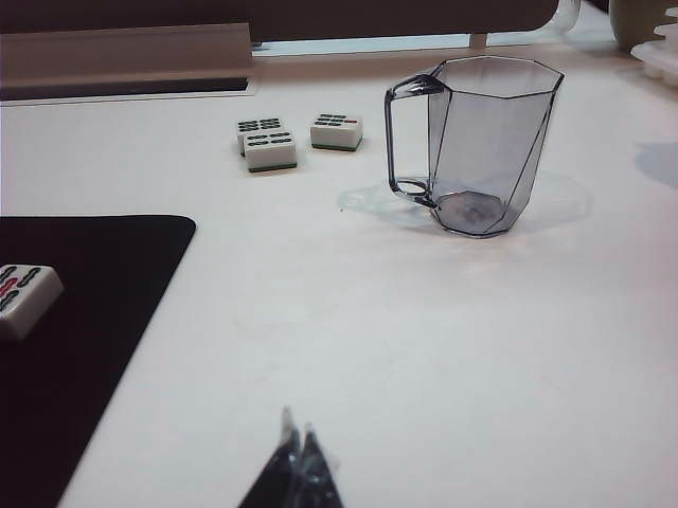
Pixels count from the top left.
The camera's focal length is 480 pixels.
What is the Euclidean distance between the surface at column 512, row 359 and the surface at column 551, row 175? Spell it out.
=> twenty-one centimetres
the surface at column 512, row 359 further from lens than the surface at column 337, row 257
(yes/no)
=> no
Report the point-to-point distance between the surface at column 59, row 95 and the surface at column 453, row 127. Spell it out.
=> fifty-four centimetres
